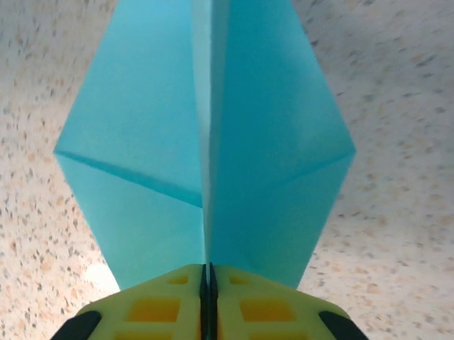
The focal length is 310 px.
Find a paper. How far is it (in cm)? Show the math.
Pixel: (165, 144)
Edges: (62, 132), (345, 128)
Apparent span = √((345 − 62)² + (132 − 128)²) = 283 px
Physical span ≈ 8.3 cm
Depth = focal length × physical span / apparent span = 310 × 8.3 / 283 = 9.1 cm
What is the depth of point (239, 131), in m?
0.089
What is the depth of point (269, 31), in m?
0.085
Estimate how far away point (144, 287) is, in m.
0.074
